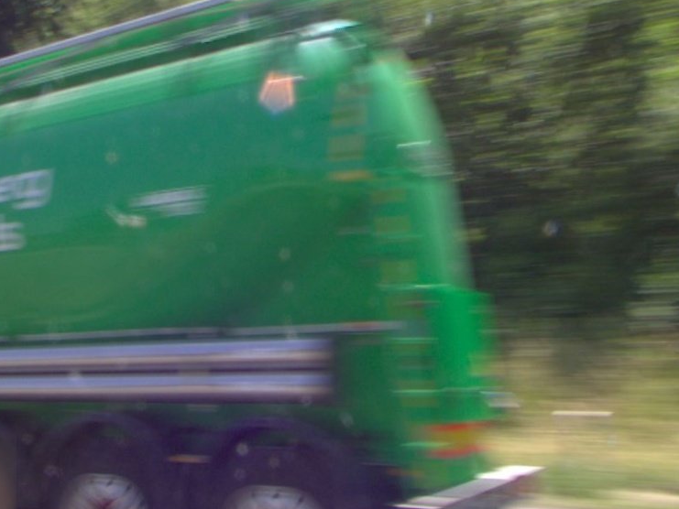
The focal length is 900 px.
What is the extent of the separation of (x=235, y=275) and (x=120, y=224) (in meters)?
0.91

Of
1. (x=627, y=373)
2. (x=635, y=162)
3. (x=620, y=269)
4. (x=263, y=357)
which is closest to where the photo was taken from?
(x=263, y=357)

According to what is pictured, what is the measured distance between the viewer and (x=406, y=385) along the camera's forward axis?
16.2ft

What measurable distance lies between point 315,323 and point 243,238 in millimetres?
684

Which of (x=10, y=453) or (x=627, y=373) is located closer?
(x=10, y=453)

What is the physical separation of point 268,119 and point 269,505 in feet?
7.29

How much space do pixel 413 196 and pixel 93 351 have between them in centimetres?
238

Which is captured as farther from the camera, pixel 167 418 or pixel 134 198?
pixel 167 418

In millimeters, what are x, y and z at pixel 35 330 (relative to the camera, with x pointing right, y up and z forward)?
(-2252, -526, 6415)

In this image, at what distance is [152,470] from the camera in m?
5.67

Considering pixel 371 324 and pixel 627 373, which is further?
pixel 627 373

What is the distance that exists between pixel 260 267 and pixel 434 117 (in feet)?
4.28

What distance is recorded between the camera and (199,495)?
5.42 metres

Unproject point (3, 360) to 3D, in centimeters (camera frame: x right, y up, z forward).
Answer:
(-245, -73, 627)

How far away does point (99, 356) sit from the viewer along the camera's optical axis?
591 cm

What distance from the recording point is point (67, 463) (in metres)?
5.84

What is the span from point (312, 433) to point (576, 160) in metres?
14.7

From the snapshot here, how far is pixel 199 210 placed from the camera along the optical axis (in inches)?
220

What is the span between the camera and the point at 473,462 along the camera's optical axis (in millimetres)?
4826

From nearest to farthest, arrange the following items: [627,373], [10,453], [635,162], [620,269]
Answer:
[10,453] < [627,373] < [620,269] < [635,162]

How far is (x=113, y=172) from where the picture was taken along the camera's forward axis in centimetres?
593

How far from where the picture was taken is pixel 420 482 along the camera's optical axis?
4858 millimetres

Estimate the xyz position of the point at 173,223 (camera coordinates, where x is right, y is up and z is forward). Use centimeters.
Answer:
(-106, 19, 568)
